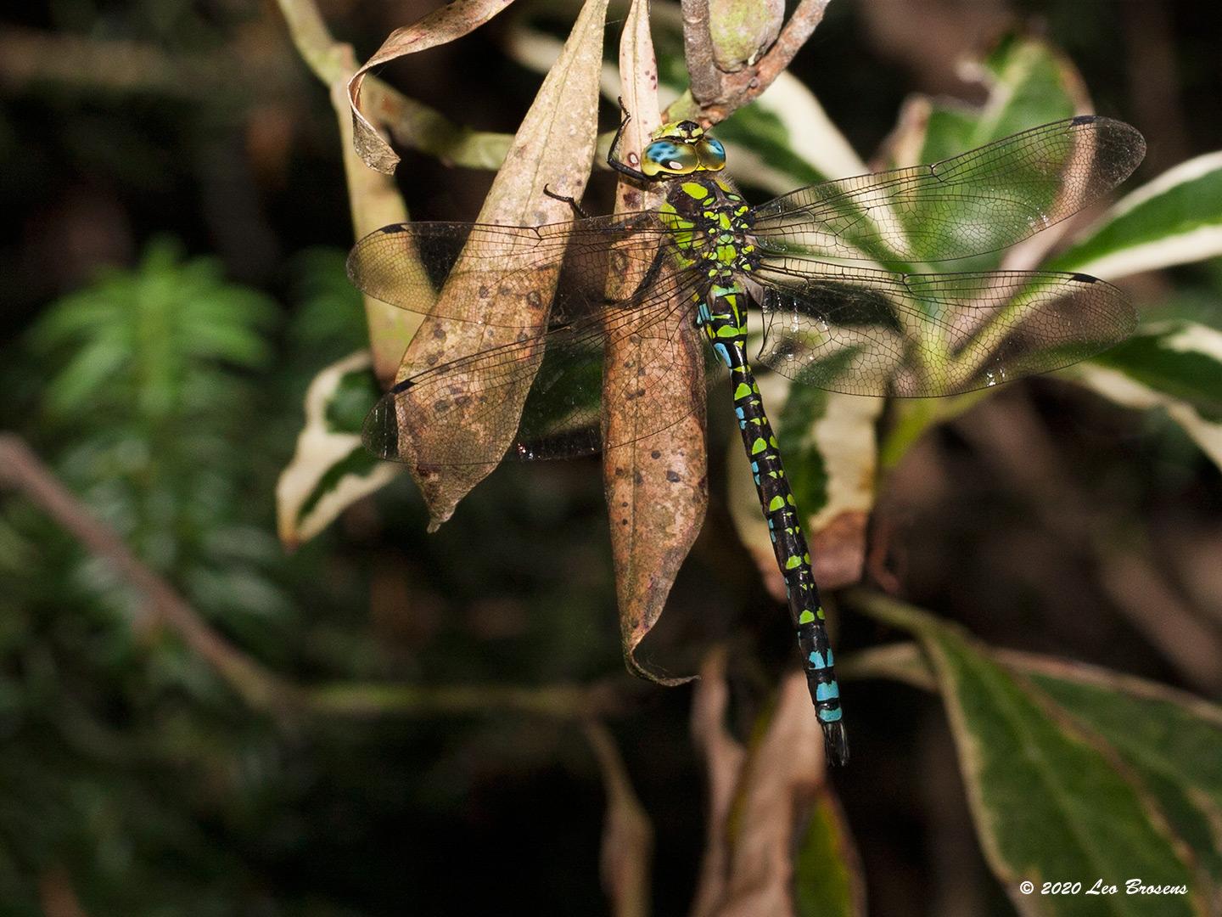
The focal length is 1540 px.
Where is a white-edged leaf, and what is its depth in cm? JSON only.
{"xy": [330, 452], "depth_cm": 16.6}
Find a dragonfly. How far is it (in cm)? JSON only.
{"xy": [739, 274], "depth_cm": 18.1}
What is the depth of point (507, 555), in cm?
24.4
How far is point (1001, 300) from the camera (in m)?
0.18
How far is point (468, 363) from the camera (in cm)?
14.1
